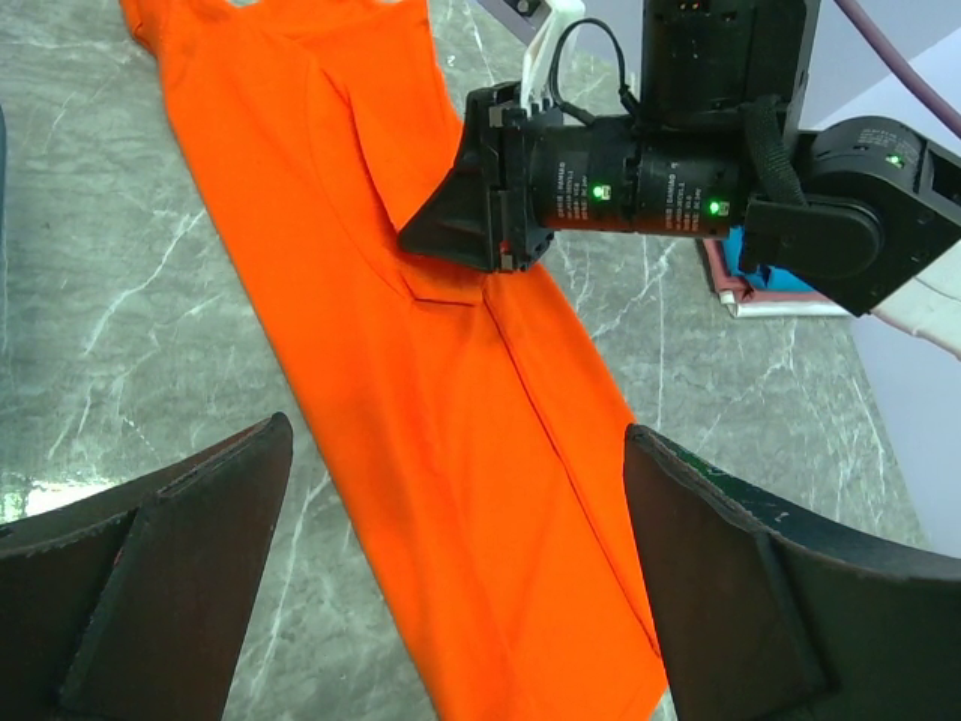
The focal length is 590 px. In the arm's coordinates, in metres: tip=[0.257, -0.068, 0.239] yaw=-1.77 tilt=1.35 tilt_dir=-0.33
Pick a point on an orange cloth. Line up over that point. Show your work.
Orange cloth: at (469, 416)
Where the gripper would land: (257, 541)
Offset right in the image: about 0.133 m
Offset up in the image: about 0.100 m
Image right, in the arm's axes = (cos(yaw), sin(yaw)) = (cos(-1.77), sin(-1.77)) = (-0.198, -0.980)
Image up, in the arm's axes = (-sin(yaw), cos(yaw)) = (0.980, -0.198)
Move = offset right * image right + offset up * image up = 0.133 * (-0.198, -0.980) + 0.100 * (0.980, -0.198) = (0.072, -0.150) m
Goal = tip + move = (0.257, -0.068) + (0.072, -0.150) = (0.329, -0.218) m
Distance to move = sqrt(0.072^2 + (-0.150)^2) = 0.166 m
Lined up before the move (within 0.02 m)? 0.166 >= 0.02, so no
